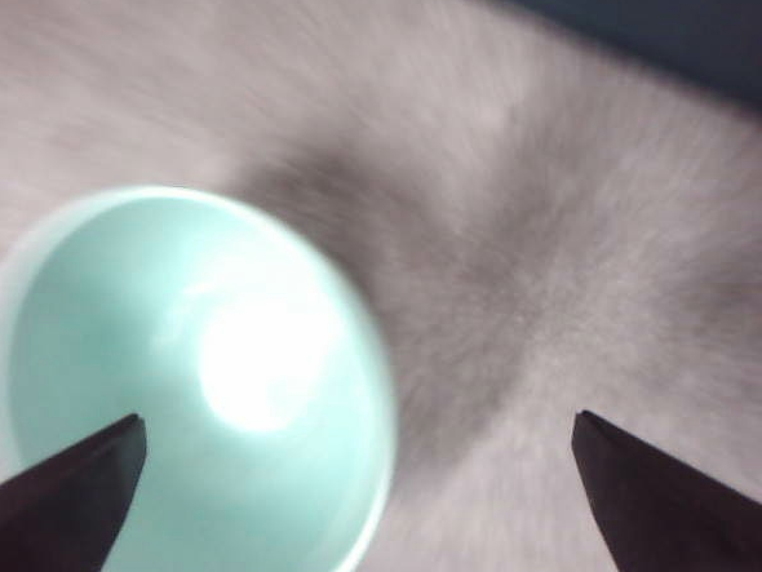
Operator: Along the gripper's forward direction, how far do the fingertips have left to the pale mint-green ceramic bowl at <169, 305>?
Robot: roughly 72 mm
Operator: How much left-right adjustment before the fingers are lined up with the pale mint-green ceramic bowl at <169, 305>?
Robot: 63 mm left
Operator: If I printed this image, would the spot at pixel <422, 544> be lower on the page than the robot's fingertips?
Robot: yes
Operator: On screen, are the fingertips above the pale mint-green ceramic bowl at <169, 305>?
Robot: no
